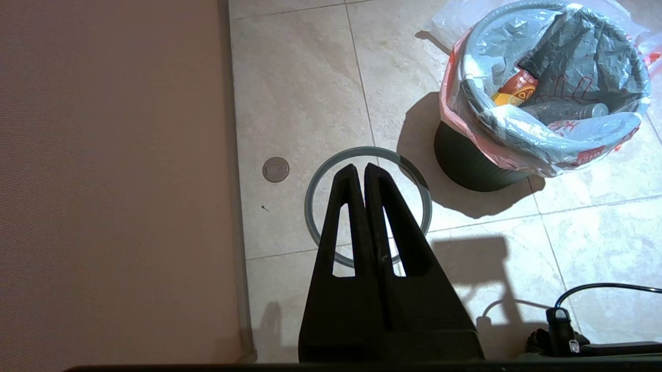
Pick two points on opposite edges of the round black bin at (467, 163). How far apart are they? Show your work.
True span ≈ 16.6 cm
Opposite edges: (433, 143), (507, 186)
Span in pixels = √((507 − 433)² + (186 − 143)²) = 86 px
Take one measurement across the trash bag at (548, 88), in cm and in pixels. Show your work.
True span ≈ 24.9 cm
Opposite edges: (474, 26), (617, 146)
Span in pixels = √((617 − 474)² + (146 − 26)²) = 187 px
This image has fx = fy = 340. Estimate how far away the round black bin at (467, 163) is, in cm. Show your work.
Distance = focal length × true span / span in pixels = 340 × 16.6 / 86 = 65.6 cm
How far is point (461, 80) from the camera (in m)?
0.458
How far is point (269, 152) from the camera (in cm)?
73.4
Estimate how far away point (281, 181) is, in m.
0.714
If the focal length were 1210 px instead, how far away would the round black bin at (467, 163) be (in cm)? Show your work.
Distance = focal length × true span / span in pixels = 1210 × 16.6 / 86 = 233.6 cm
